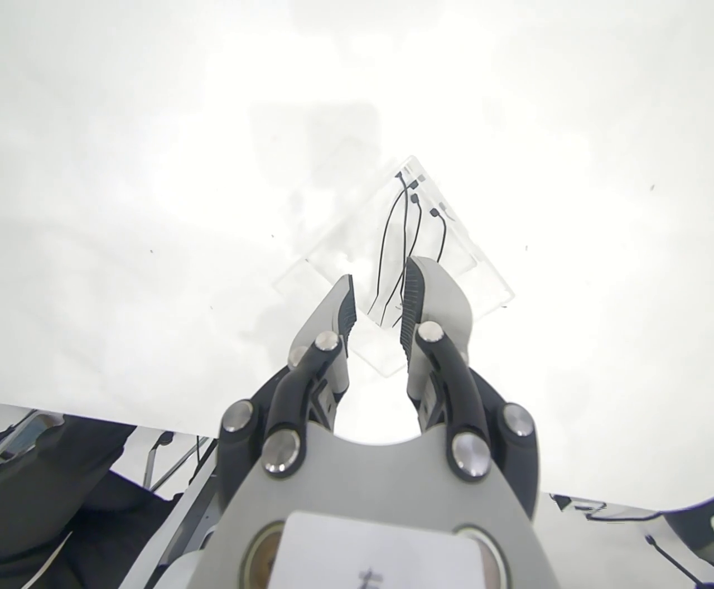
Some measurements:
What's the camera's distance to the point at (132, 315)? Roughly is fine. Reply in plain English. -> I'd estimate 18 cm.
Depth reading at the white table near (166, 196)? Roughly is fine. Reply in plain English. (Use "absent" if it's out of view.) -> 15 cm, roughly.
